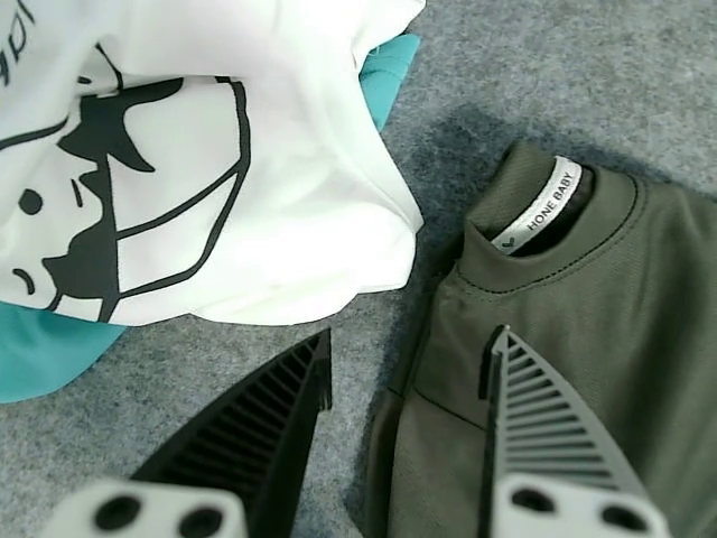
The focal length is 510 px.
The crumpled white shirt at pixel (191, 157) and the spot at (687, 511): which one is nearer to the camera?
the crumpled white shirt at pixel (191, 157)
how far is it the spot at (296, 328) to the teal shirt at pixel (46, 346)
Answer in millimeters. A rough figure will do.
97 millimetres
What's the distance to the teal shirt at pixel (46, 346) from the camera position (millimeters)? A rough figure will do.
197 millimetres
